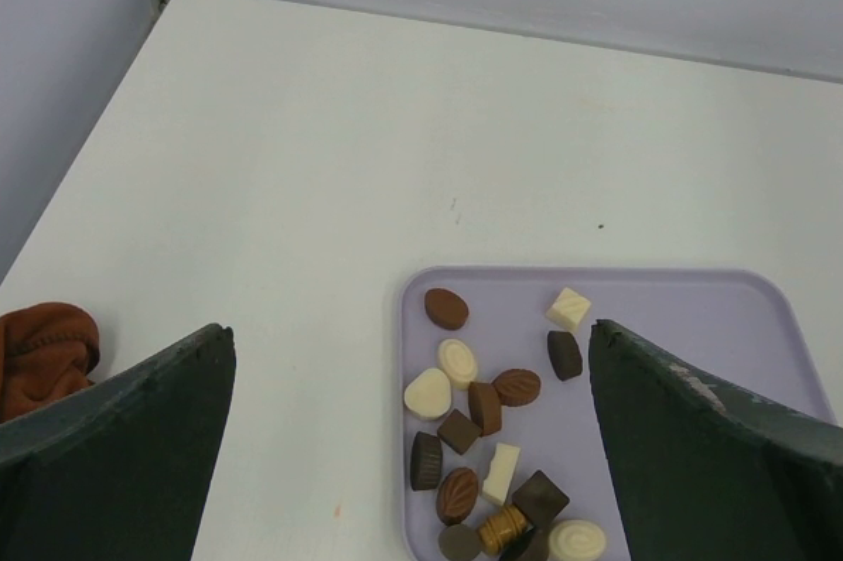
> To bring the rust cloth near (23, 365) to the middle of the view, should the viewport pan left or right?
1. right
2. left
2. left
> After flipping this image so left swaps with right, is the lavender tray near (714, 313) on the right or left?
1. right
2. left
2. left
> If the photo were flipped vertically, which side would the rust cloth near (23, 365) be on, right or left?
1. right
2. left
2. left
